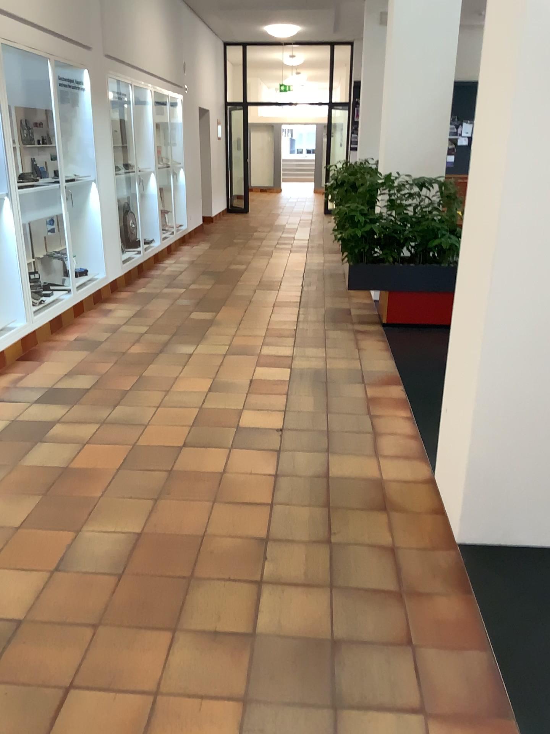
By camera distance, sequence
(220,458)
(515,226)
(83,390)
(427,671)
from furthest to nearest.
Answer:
(83,390) → (220,458) → (515,226) → (427,671)

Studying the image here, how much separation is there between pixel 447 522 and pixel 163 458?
4.59 feet

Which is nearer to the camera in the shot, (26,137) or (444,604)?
(444,604)

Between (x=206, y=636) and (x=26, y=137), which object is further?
(x=26, y=137)

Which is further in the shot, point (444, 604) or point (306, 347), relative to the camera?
point (306, 347)

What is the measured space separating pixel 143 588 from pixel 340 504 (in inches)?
37.2

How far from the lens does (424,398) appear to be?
393cm

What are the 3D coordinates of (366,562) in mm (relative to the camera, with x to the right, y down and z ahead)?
(353, 772, 2320)

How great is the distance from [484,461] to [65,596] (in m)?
1.57

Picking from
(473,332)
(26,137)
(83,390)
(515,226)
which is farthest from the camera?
(26,137)

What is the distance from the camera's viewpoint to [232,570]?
89.0 inches

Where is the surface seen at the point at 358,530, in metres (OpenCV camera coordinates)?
(0.35, 0.71, 2.51)

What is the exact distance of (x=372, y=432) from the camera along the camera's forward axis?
3.41 m

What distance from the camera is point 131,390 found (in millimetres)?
3949

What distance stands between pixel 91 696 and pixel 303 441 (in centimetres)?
177

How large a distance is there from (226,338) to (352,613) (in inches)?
124

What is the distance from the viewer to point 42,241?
15.7 ft

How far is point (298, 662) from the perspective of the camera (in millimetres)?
1855

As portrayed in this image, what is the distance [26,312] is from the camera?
460cm

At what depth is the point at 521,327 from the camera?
2.05 meters

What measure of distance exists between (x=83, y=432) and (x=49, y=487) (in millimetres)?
581

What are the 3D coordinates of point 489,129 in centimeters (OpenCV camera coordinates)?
(75, -80, 212)

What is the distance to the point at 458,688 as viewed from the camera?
5.84 ft
